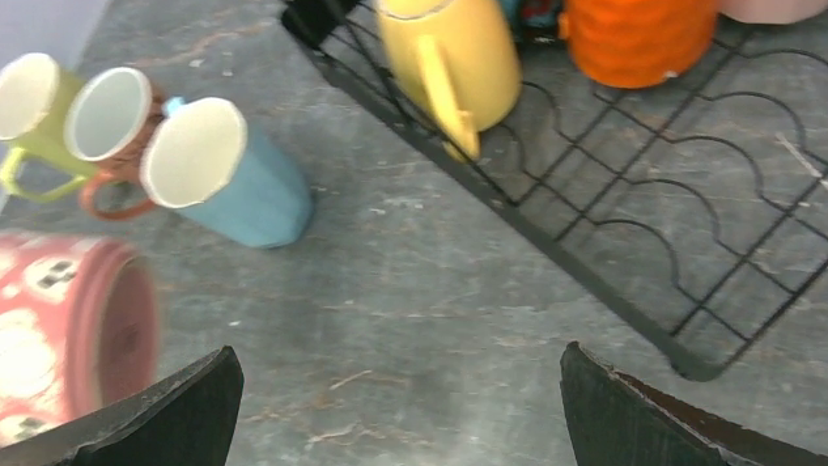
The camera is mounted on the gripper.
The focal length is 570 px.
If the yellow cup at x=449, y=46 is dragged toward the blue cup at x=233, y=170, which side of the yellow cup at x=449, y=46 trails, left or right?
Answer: right
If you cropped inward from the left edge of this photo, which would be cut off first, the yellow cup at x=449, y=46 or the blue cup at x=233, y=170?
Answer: the blue cup
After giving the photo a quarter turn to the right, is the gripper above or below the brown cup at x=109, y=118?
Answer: below
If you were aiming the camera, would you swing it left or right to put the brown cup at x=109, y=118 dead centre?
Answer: left
